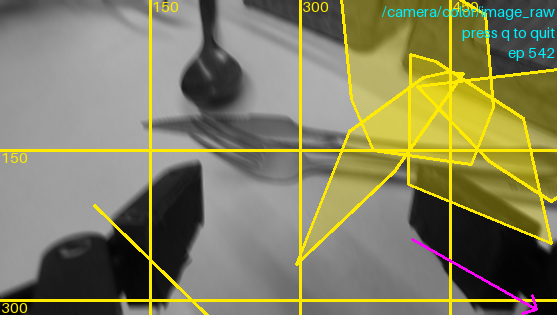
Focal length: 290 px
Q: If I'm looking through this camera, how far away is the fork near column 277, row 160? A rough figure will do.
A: 155 mm or so.
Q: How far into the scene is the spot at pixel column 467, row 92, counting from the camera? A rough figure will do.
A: About 166 mm from the camera.
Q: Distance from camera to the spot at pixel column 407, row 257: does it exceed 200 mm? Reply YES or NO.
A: NO
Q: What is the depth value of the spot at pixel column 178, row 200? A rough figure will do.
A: 74 mm, roughly.
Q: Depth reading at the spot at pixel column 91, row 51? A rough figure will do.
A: It's roughly 257 mm from the lens.
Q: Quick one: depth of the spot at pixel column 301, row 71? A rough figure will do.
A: Estimated at 204 mm.
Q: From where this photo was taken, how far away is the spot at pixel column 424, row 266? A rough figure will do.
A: Approximately 116 mm.
